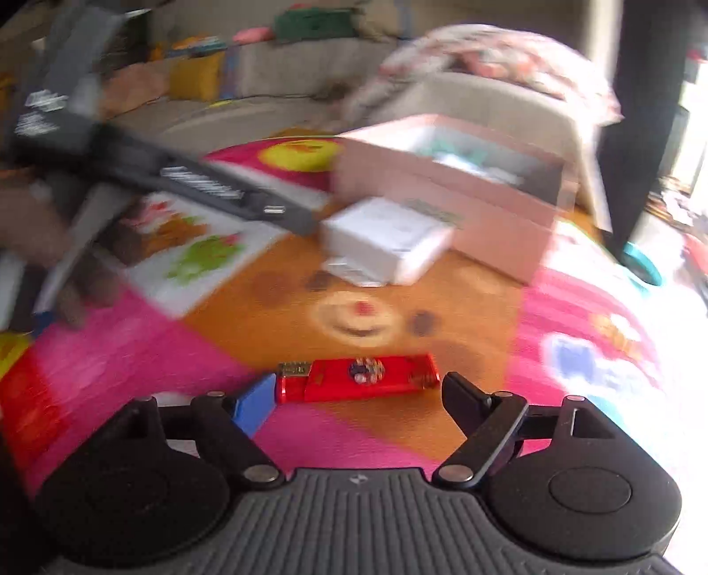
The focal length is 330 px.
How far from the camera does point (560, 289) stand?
0.233 metres

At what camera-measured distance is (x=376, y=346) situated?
0.615ft

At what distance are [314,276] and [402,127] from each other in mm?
223

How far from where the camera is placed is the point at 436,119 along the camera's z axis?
381 mm

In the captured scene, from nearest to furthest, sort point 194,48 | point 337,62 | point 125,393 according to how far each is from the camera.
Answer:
point 125,393, point 337,62, point 194,48

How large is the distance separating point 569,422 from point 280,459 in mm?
118

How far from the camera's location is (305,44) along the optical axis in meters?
0.998

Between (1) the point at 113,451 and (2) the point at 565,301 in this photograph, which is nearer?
(1) the point at 113,451

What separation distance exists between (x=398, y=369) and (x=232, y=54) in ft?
5.338

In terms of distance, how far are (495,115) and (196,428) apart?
49.5cm

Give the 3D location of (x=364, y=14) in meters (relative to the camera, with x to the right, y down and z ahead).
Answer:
(0.023, -0.961, 0.807)

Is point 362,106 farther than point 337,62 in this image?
No

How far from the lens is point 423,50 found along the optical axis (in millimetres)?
467

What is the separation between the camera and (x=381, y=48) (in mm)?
903

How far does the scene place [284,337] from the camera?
0.619 ft

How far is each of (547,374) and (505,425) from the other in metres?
0.126

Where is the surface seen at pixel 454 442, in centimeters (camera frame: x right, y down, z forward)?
(4.7, 7.0, 14.4)

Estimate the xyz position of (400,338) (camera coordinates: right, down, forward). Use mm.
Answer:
(25, 24, 193)

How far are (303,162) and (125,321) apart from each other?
0.288 metres

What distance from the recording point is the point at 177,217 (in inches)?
11.00

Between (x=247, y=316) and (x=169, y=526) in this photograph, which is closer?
(x=169, y=526)

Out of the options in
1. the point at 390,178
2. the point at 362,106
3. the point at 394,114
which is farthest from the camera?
the point at 362,106

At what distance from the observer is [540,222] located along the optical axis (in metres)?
0.205
